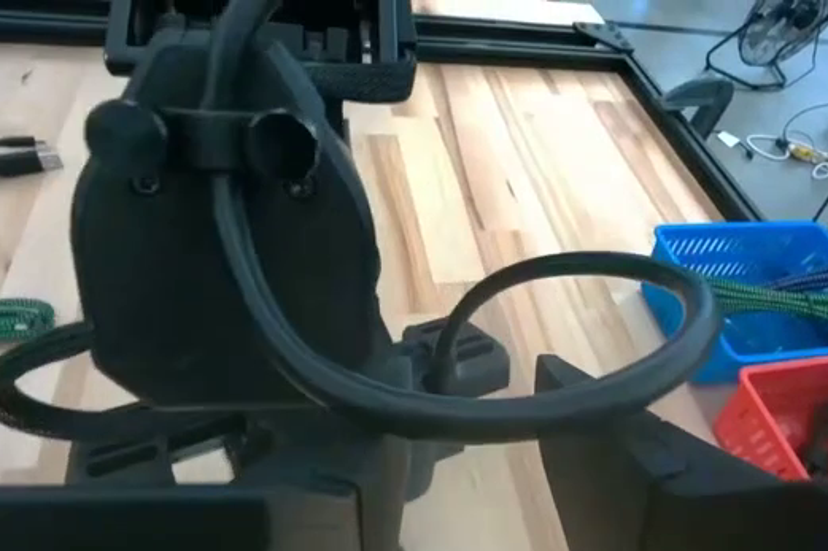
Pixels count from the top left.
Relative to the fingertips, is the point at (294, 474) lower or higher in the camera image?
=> Lower
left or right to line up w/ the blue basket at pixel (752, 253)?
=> right
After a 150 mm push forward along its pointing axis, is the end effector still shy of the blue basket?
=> Yes
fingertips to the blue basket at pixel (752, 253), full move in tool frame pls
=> Right: 246 mm, down: 59 mm, forward: 296 mm
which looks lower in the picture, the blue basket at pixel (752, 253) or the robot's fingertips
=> The robot's fingertips
